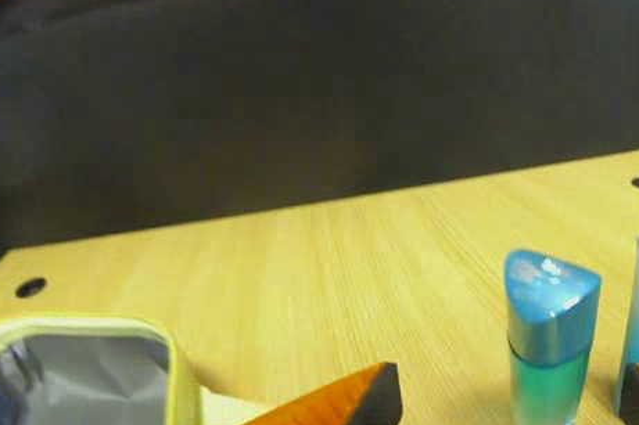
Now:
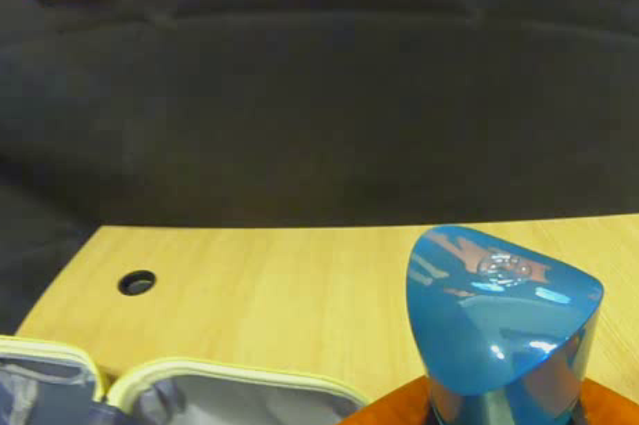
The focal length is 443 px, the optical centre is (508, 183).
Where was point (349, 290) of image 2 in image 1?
[213, 266]
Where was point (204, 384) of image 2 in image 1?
[50, 343]
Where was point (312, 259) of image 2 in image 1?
[183, 246]
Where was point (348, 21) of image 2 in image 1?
[186, 2]
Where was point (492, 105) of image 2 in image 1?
[332, 65]
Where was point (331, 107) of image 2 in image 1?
[181, 87]
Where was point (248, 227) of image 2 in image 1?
[131, 228]
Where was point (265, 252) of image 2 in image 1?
[143, 247]
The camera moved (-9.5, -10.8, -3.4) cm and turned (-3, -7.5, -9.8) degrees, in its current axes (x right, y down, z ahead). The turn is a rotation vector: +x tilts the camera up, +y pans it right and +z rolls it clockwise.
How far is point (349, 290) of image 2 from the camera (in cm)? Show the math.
In image 1: (213, 266)
Lens distortion: too large to triangulate
Depth by eye ≈ 47.5 cm
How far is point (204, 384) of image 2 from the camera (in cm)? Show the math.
In image 1: (50, 343)
Lens distortion: too large to triangulate
Depth by eye ≈ 23.5 cm
